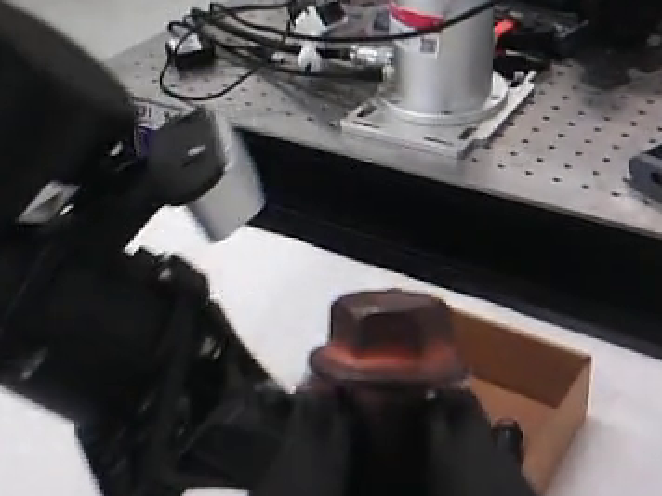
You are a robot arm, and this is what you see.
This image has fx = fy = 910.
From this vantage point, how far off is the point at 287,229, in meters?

Approximately 0.827 m

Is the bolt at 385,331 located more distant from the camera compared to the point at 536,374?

Nope

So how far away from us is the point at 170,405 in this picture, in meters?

Approximately 0.346 m

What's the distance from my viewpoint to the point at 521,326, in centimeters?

Approximately 69.3 cm

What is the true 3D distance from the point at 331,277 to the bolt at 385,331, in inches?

Approximately 25.6 in

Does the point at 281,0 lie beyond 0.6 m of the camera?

Yep

